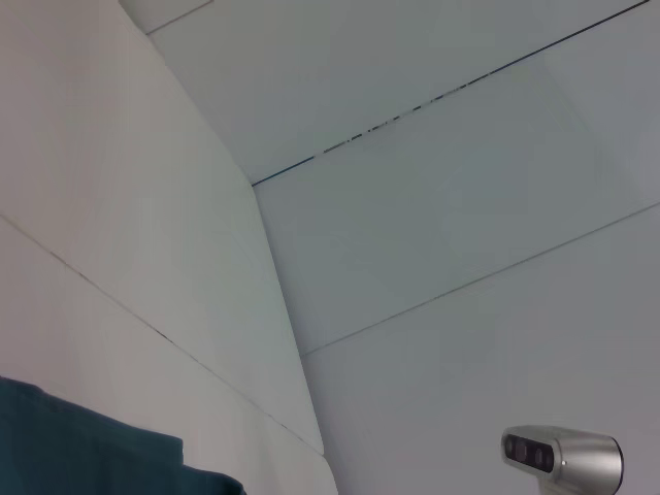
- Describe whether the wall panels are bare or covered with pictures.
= The wall panels are bare.
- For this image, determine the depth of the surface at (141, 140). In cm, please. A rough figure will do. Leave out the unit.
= 75
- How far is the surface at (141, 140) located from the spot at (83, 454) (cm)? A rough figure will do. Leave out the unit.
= 47
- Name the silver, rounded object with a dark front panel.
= A camera
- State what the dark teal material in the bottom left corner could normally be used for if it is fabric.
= Fabric is normally used for covering things or making clothing.
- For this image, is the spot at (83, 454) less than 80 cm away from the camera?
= yes
